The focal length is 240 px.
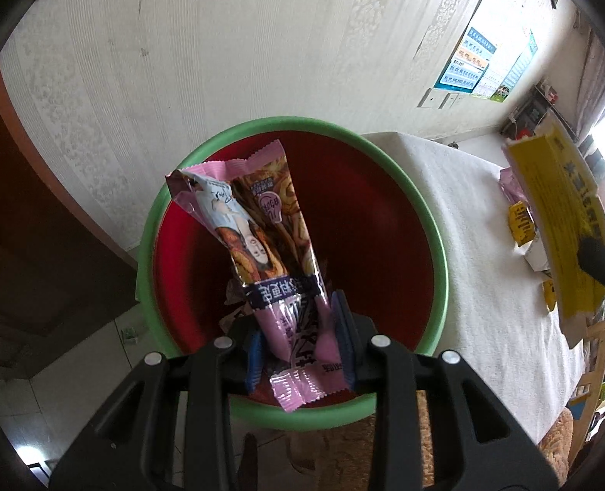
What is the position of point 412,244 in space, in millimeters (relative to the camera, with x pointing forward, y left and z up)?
(201, -101, 0)

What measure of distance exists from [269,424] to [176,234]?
0.16 meters

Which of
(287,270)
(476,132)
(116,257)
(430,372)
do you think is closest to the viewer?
(430,372)

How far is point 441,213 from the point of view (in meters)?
0.23

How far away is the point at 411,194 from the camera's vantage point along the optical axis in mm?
198

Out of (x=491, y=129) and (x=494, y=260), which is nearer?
(x=494, y=260)

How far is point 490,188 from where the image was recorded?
0.29 metres

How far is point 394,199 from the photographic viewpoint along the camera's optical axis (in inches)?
8.40

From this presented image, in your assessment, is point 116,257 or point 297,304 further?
point 116,257

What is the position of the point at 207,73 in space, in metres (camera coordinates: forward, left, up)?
(0.264, 0.143, 0.255)

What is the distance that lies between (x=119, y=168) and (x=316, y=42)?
405 mm

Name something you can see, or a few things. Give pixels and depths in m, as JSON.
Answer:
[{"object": "open red bin", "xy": [436, 243], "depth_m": 0.180}]

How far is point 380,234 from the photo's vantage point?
0.765 feet

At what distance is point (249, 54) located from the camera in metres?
0.27

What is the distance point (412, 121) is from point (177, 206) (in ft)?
2.76

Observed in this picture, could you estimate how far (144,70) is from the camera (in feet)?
0.65

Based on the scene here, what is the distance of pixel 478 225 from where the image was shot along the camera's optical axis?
24.1cm

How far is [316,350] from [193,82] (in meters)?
0.37
